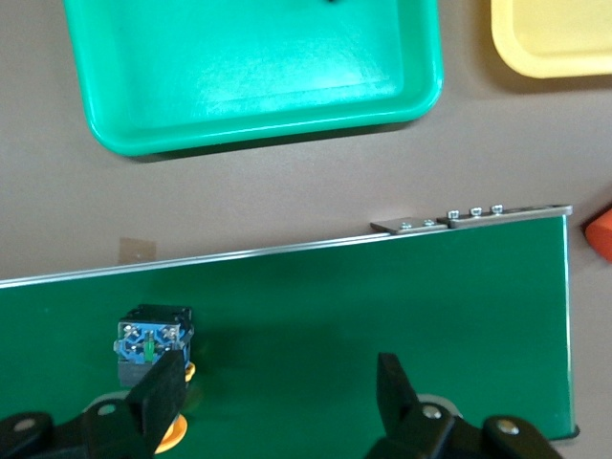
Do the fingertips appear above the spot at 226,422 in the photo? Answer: yes
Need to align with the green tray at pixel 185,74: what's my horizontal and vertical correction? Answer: left by 8.0 cm, then up by 16.4 cm
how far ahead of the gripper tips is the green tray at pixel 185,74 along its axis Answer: 13.3 cm
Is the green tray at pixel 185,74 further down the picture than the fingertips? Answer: no
